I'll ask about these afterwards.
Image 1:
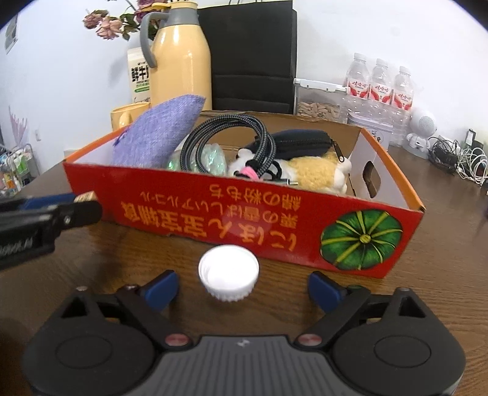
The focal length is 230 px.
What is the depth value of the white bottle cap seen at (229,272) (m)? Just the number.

0.150

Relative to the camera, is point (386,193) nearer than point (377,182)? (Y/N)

Y

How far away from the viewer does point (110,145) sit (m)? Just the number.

0.242

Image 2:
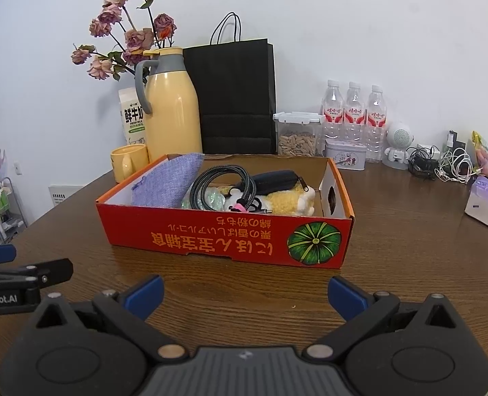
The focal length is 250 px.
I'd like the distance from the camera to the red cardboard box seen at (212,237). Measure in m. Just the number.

0.288

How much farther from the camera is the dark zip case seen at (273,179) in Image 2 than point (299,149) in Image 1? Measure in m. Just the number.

0.140

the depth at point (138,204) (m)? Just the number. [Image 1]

0.177

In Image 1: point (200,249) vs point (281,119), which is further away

point (281,119)

